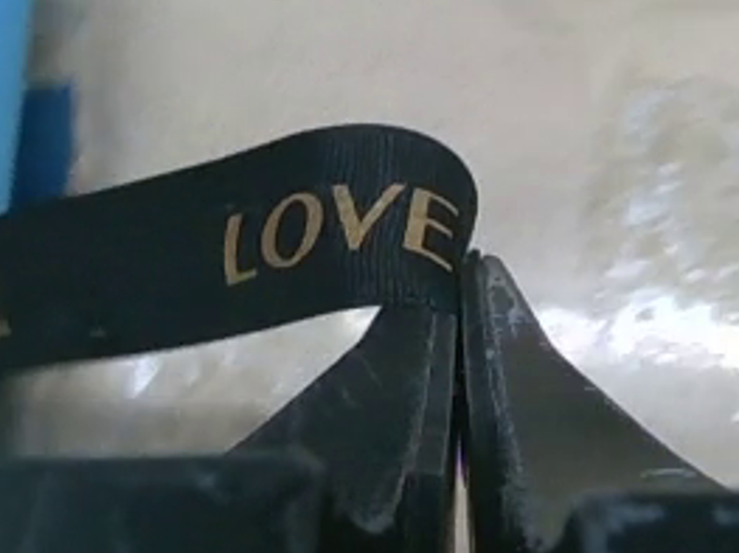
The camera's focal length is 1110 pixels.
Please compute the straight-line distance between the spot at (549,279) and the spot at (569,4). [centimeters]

8.2 cm.

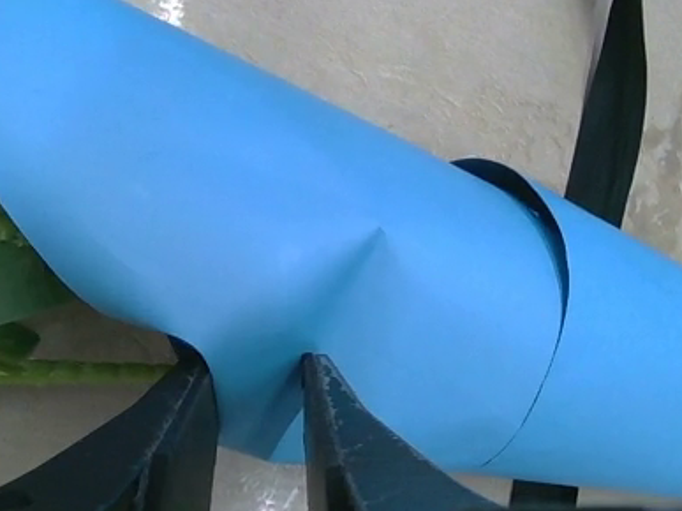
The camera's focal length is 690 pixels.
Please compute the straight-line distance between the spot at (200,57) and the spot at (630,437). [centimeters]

15.9 cm.

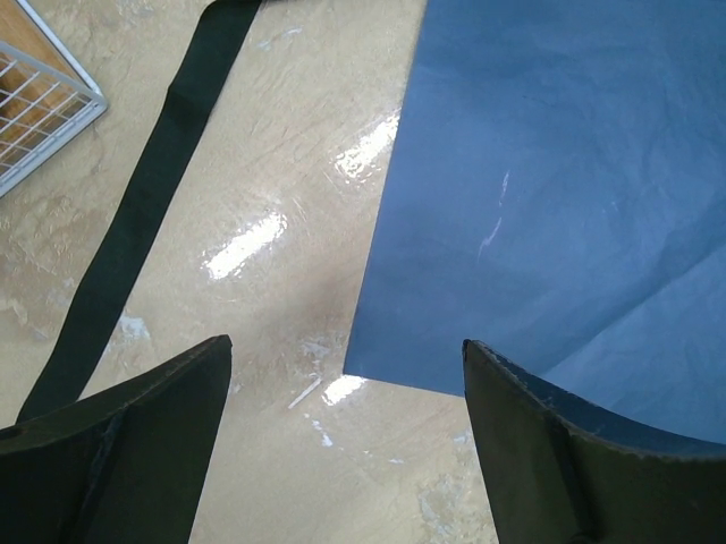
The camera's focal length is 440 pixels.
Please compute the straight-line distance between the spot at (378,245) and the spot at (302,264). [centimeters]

4.5 cm.

